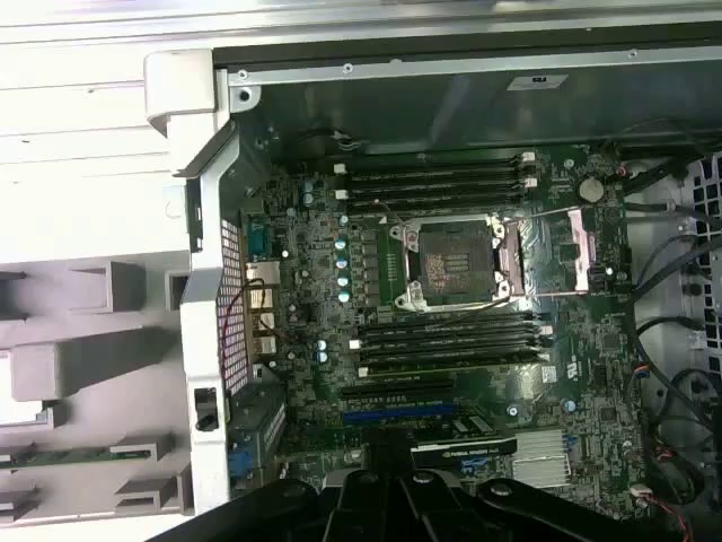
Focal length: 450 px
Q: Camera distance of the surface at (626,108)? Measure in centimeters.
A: 30 centimeters.
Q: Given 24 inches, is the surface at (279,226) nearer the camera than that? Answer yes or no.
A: Yes.
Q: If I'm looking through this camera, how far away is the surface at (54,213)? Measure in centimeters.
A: 37 centimeters.
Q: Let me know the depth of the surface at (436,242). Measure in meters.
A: 0.36 meters.
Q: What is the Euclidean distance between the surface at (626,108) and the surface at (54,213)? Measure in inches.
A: 18 inches.
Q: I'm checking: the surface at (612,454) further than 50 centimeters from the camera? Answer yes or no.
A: No.
